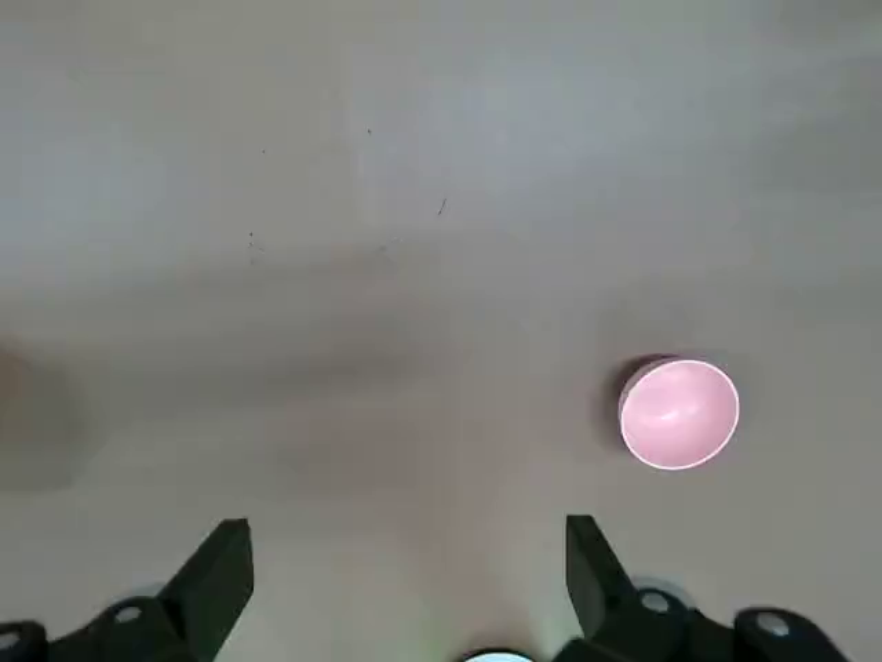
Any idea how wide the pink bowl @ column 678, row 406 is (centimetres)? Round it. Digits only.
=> 12
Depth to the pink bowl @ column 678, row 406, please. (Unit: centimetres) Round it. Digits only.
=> 54
